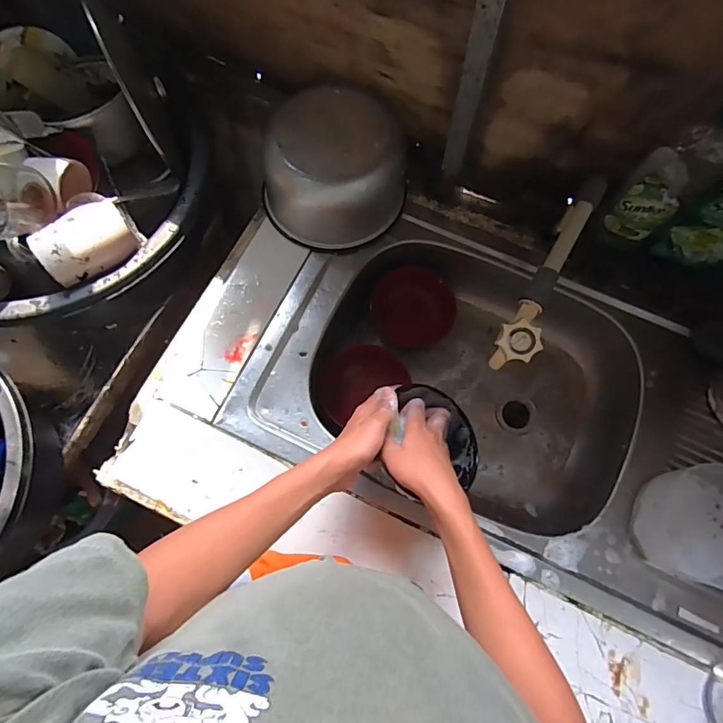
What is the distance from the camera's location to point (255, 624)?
0.236 meters

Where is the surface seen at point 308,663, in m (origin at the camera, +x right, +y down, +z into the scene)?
(-0.024, 0.138, 0.202)

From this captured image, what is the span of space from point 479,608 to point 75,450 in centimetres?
73.1

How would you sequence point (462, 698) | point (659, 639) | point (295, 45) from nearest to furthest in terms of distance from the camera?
point (462, 698) < point (659, 639) < point (295, 45)

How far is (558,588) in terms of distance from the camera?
55.8 centimetres

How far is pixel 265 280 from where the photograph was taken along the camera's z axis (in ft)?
2.256

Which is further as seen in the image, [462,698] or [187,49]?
[187,49]

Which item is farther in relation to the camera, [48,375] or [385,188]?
[48,375]

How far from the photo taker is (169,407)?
0.625 metres

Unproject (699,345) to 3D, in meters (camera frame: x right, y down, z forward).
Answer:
(0.510, -0.024, 0.664)

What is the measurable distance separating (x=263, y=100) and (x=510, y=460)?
2.532 feet

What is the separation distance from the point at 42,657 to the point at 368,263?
0.622 meters

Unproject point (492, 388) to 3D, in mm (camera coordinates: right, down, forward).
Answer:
(222, 47, 750)

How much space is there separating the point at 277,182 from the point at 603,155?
1.491ft

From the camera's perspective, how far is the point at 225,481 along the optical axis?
59.7cm

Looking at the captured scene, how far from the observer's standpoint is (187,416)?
0.622 m

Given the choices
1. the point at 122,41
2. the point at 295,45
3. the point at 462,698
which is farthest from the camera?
the point at 295,45

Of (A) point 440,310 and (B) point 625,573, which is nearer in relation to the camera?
(B) point 625,573

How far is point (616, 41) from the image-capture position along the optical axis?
0.463 metres

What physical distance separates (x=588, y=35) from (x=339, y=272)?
0.414 meters

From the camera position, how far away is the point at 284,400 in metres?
0.633

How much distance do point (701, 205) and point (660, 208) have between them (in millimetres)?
96

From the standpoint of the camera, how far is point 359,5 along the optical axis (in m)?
0.565
